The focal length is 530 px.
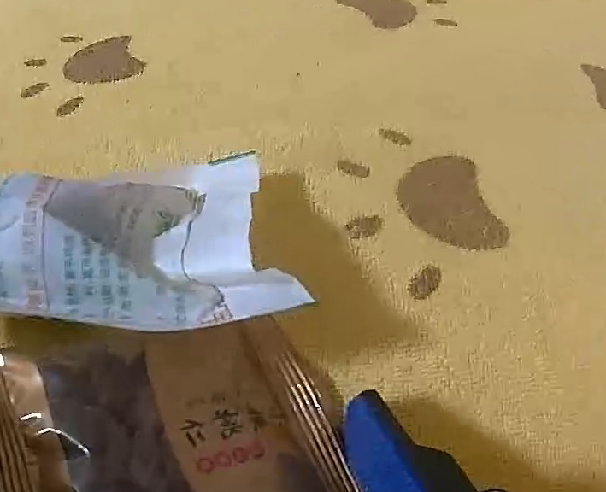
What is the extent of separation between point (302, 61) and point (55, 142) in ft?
0.369

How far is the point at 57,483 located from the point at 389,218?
0.408 ft

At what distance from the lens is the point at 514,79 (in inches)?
9.01

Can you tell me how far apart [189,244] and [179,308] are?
21 millimetres

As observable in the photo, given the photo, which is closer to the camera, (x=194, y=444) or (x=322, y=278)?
(x=194, y=444)

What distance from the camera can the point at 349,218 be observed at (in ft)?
0.555

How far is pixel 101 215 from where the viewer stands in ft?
0.421

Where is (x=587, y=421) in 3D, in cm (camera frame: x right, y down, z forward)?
(8.5, 4.7, 12.9)

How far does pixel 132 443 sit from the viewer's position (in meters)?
0.100

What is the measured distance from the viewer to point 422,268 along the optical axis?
0.158m

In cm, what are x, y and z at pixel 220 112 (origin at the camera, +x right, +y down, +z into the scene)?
(-3.1, -5.3, 20.1)

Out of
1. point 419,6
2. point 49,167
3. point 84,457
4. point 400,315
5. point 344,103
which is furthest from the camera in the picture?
point 419,6

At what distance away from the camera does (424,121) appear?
7.99 inches

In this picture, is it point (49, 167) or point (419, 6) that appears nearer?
point (49, 167)

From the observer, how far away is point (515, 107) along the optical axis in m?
0.215

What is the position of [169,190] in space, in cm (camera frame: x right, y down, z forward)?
(-3.9, -1.7, 15.2)

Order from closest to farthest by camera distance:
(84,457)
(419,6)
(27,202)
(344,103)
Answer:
(84,457) → (27,202) → (344,103) → (419,6)

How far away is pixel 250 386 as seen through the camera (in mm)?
116

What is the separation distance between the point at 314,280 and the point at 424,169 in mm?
64

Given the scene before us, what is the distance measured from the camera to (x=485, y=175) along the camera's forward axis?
0.186 m

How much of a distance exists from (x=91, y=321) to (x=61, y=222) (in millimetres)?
27

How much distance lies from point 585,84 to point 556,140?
63 millimetres

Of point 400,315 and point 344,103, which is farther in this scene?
point 344,103
